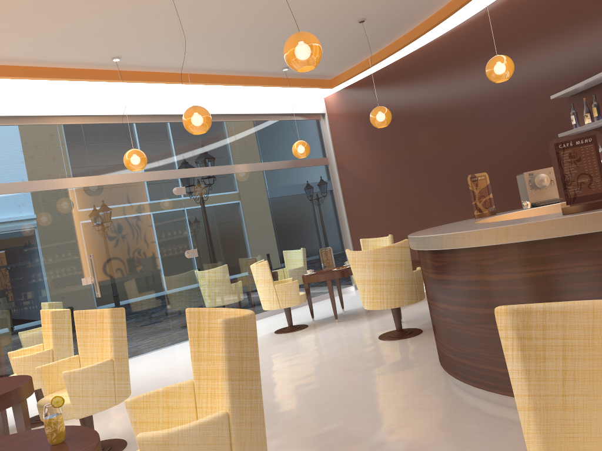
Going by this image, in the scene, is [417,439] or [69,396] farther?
[69,396]

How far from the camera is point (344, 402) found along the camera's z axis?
3816mm

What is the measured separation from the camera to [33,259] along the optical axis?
6778 millimetres

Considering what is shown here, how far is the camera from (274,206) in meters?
9.22

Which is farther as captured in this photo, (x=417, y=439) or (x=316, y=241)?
(x=316, y=241)

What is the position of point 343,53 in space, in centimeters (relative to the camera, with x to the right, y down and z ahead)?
(69, -277, 840)

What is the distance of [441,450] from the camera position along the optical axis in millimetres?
2764

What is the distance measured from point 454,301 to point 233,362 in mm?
1915

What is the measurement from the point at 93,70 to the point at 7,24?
1639mm

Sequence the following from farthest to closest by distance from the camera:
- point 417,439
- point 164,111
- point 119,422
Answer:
1. point 164,111
2. point 119,422
3. point 417,439

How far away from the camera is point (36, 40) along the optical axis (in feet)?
19.4

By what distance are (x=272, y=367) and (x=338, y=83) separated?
5979 mm

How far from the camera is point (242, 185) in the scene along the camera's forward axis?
887 centimetres

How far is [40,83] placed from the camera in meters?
6.87

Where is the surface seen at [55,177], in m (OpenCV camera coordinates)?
(-3.33, -0.66, 7.07)

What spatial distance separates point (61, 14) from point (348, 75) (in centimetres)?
517

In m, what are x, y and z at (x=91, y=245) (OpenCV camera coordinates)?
(-2.91, 0.27, 7.24)

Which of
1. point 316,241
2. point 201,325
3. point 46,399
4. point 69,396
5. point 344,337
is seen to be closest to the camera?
point 201,325

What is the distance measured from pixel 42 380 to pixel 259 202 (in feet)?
18.2

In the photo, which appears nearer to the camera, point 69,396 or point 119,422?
point 69,396

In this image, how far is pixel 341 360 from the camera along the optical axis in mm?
5018

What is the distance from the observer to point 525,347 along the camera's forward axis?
3.85ft

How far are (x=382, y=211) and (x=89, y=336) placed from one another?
6.26m
